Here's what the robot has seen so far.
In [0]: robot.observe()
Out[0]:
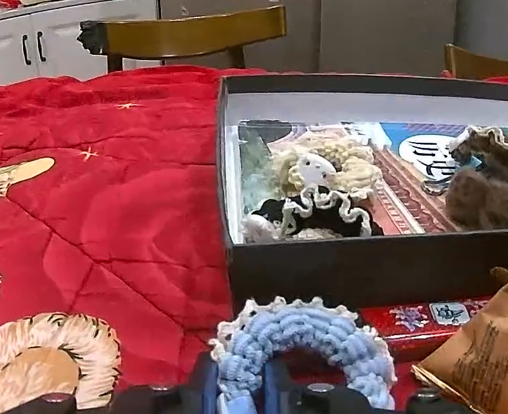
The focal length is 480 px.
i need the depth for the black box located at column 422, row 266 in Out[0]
approx. 18.2 centimeters

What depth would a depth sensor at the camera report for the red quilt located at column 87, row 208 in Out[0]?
approx. 27.4 centimeters

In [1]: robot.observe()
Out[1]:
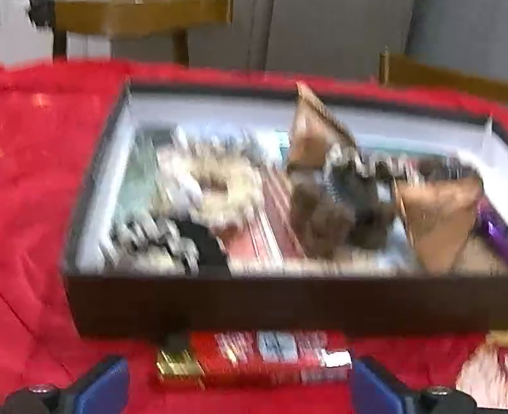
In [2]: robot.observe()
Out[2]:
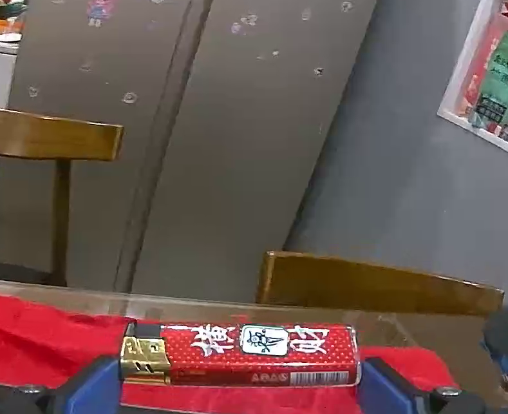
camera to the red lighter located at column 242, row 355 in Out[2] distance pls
approx. 13.6 centimeters

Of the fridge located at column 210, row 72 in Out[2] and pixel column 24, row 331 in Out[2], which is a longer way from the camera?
the fridge located at column 210, row 72 in Out[2]

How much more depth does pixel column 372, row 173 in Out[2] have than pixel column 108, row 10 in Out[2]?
approx. 28.2 centimeters

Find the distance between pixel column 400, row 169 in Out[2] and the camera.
approx. 128.8 centimeters

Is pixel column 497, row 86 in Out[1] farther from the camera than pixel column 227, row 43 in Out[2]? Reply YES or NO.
NO

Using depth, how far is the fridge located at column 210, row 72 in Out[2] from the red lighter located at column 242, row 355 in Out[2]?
approx. 121.9 centimeters

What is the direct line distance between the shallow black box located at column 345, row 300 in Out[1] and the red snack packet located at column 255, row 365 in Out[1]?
approx. 4.6 centimeters

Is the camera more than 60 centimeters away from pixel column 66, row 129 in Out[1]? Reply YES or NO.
NO

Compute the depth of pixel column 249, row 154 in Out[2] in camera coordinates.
approx. 142.6 centimeters

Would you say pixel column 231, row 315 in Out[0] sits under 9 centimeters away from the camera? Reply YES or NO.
NO

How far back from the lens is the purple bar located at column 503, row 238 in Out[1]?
approx. 28.9 centimeters

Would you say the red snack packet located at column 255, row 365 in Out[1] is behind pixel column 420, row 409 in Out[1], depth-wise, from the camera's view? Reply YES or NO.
YES

